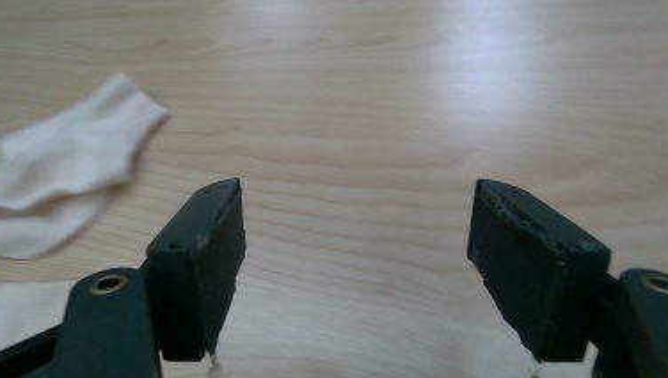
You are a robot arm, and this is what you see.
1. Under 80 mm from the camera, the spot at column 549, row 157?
nope
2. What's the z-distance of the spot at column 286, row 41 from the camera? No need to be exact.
About 269 mm from the camera.
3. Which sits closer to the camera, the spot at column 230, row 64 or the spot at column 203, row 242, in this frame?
That would be the spot at column 203, row 242.
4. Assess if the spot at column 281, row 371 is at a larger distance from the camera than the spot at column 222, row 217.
yep
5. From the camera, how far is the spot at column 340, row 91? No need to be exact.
About 226 mm.
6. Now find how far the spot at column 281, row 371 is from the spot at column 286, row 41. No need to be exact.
Best guess: 215 mm.
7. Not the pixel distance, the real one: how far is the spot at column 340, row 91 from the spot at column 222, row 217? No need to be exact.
roughly 160 mm
